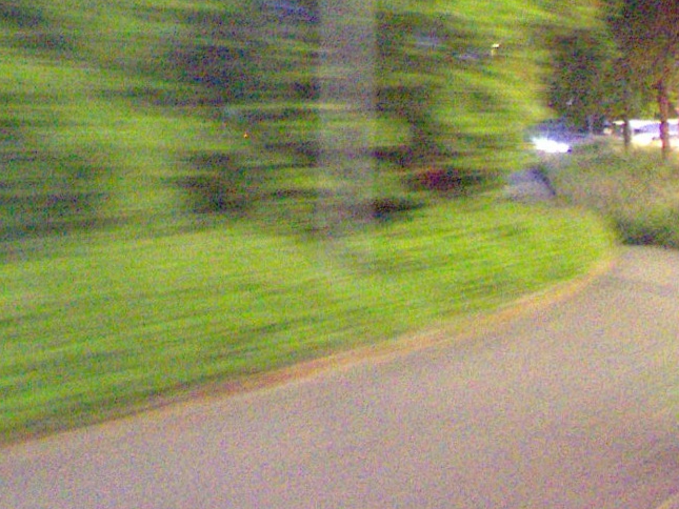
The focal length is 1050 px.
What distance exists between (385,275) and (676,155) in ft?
142

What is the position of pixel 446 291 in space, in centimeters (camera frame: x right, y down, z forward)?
(70, 23, 781)

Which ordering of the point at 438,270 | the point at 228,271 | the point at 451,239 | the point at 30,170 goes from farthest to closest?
the point at 451,239, the point at 438,270, the point at 228,271, the point at 30,170

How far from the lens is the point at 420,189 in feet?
31.4

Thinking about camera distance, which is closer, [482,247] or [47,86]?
[47,86]

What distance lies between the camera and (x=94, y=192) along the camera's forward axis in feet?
18.2

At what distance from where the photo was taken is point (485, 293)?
8.27 metres

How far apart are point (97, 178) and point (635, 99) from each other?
49.6 m

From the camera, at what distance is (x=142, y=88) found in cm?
735

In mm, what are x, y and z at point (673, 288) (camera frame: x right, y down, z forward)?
(2861, 241, 10398)

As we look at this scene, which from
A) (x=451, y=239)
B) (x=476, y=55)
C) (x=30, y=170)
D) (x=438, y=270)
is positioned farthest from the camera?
(x=476, y=55)

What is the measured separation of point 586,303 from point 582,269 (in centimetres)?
141

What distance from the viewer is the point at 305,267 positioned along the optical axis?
22.0 feet

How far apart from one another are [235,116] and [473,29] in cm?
206

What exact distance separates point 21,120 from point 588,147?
71.1m

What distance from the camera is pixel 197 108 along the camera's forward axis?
7.64 m

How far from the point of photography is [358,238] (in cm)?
829

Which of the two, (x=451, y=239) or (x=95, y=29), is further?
(x=451, y=239)

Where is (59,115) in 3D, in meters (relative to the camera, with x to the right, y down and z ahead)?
(-1.71, -0.81, 6.24)

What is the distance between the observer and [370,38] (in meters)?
8.33

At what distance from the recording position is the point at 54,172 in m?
5.81

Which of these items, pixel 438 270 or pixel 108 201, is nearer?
pixel 108 201

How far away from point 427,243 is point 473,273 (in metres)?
0.38
